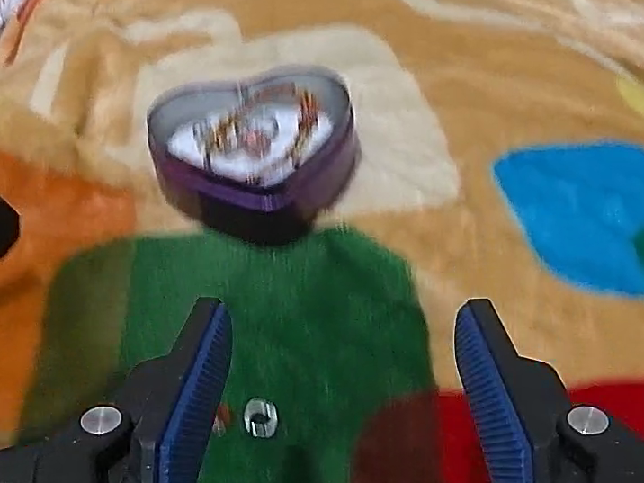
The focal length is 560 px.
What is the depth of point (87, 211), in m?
0.25
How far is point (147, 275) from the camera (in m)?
0.22
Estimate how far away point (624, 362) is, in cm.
17.3
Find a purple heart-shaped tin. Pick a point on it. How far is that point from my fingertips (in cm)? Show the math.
Where the fingertips would meet: at (341, 331), depth ≈ 12.9 cm
Purple heart-shaped tin: at (272, 144), depth ≈ 25.8 cm
Forward = object depth − fingertip depth = 25.8 − 12.9 = 12.9 cm
Right of the fingertips ≈ -3.1 cm
Down from the fingertips ≈ -5.2 cm
Total distance = √(forward² + right² + down²) = √(12.9² + (-3.1)² + (-5.2)²) = 14.2 cm
